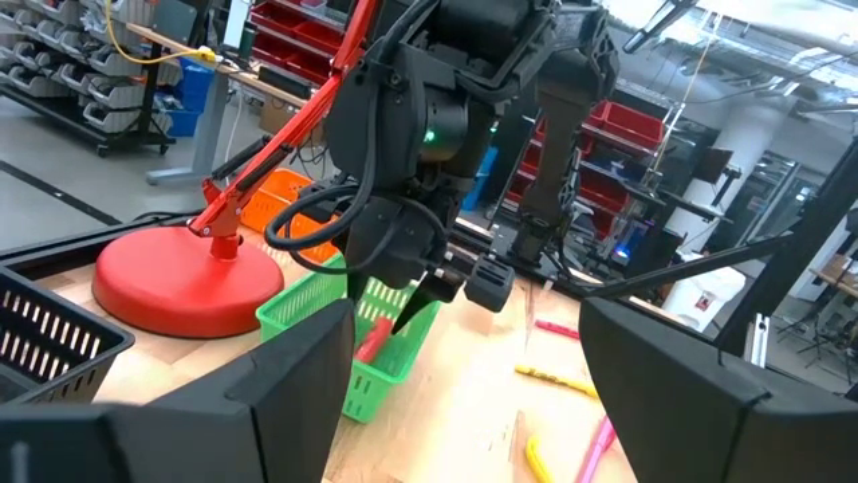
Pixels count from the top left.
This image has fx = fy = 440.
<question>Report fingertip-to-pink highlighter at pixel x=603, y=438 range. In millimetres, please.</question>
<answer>374 millimeters</answer>
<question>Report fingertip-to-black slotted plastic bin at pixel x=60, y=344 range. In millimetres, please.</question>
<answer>268 millimeters</answer>
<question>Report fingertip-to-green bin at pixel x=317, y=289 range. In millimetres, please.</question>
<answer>298 millimeters</answer>
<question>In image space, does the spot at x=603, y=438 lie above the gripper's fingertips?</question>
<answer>no</answer>
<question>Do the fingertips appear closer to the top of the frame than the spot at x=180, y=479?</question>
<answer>yes</answer>
